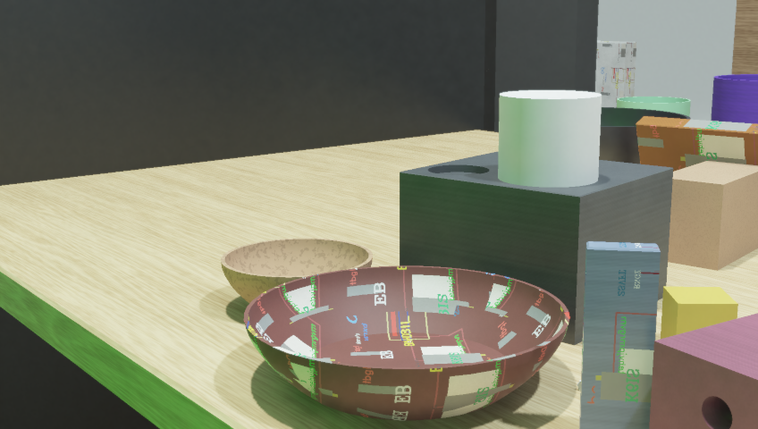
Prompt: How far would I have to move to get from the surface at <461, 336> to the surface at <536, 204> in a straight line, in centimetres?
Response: ~7.6 cm

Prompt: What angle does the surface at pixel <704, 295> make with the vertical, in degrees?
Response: ~90 degrees

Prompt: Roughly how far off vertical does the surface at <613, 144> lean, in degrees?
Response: ~6 degrees

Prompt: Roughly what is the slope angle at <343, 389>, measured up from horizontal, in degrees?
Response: ~56 degrees

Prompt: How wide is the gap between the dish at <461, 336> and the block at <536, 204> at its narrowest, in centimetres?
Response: ~1.1 cm

